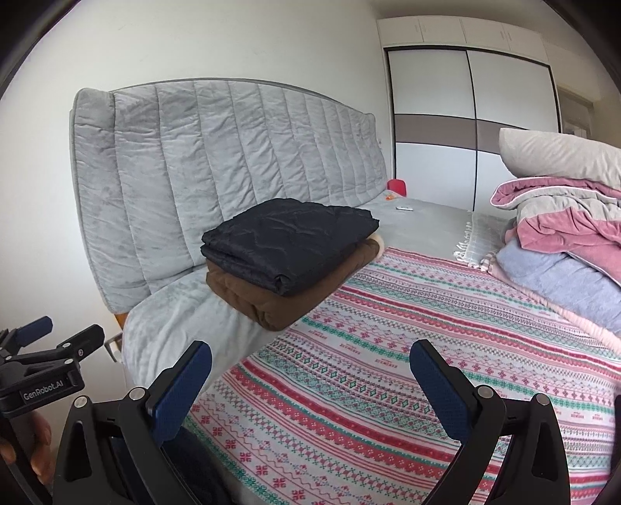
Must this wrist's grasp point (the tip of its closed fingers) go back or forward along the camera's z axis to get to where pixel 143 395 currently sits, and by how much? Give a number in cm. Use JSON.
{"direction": "back", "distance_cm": 6.9}

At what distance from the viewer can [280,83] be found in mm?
797

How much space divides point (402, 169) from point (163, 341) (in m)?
2.373

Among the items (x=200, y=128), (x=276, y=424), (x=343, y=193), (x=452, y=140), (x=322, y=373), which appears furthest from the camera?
(x=452, y=140)

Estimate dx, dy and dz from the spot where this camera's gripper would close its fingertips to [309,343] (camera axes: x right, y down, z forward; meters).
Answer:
(-0.001, 0.103, 0.303)

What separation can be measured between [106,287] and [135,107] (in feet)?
1.526

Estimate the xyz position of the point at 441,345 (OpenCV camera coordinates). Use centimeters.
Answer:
(26.3, 15.1, 40.4)

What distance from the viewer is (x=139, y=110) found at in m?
0.397

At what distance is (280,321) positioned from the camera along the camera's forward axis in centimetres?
46.7

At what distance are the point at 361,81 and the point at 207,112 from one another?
1.427 metres

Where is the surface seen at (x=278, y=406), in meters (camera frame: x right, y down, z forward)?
(-0.046, 0.206, 0.314)

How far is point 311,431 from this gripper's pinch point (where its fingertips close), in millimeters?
237

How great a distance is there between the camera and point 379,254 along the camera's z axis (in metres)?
0.713

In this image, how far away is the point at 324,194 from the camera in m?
1.030

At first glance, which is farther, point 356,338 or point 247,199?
point 247,199

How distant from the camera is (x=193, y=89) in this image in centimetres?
51.1

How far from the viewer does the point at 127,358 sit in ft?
1.273

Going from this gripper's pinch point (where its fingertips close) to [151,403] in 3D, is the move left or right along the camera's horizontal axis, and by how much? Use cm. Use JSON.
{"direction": "left", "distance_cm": 5.4}

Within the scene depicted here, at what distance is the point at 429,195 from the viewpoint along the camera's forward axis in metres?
2.025

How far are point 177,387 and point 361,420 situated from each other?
303 millimetres

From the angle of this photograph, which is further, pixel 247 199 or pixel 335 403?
pixel 247 199

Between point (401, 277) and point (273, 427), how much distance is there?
20.36 inches

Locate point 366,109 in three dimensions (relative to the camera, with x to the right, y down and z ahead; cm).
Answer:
(43.3, -120.1, 147.6)

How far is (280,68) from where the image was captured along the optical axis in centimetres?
81.6

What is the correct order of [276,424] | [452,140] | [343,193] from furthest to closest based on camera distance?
[452,140]
[343,193]
[276,424]

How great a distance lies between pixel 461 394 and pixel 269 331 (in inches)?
17.40

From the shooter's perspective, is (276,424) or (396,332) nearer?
(276,424)
